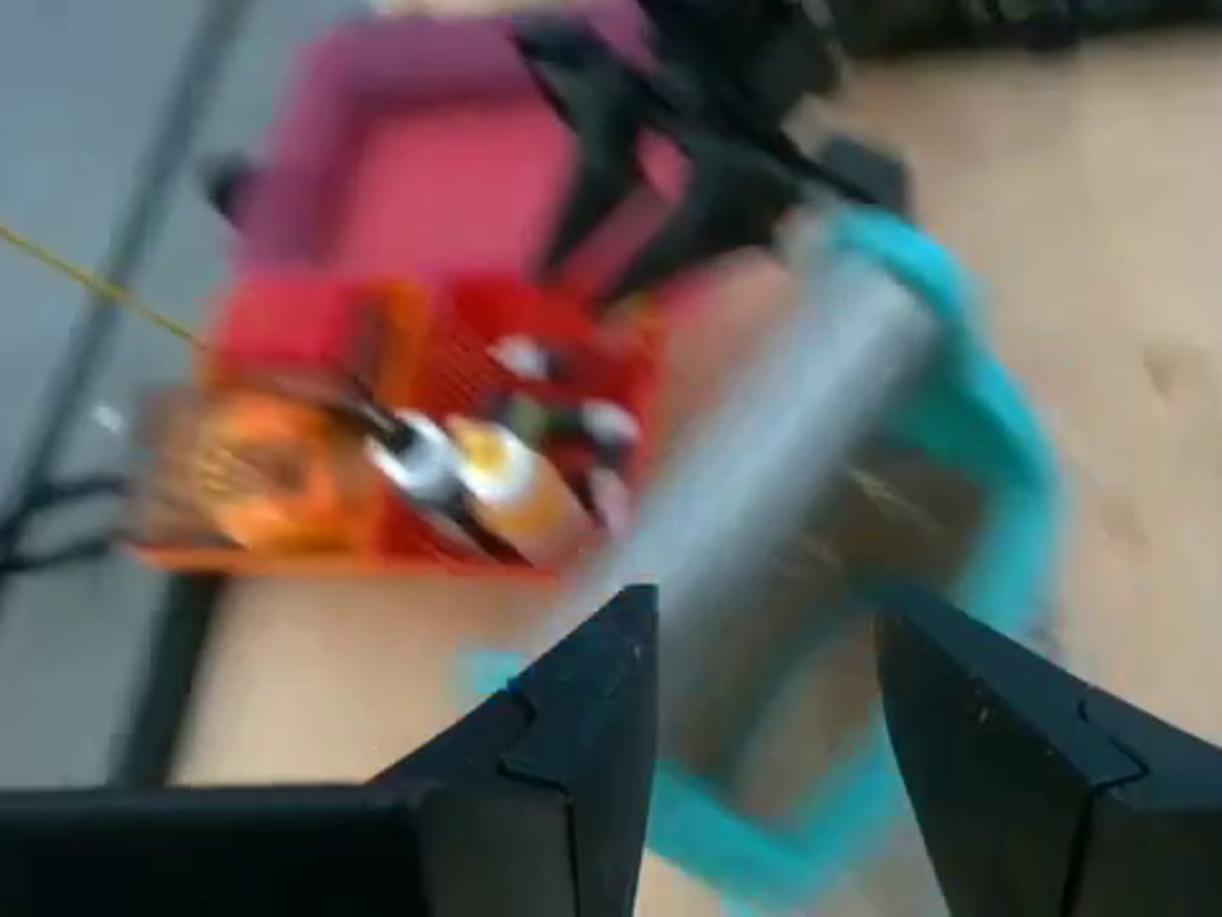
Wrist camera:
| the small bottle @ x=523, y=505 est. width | 0.036 meters |
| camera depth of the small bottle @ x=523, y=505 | 0.317 meters |
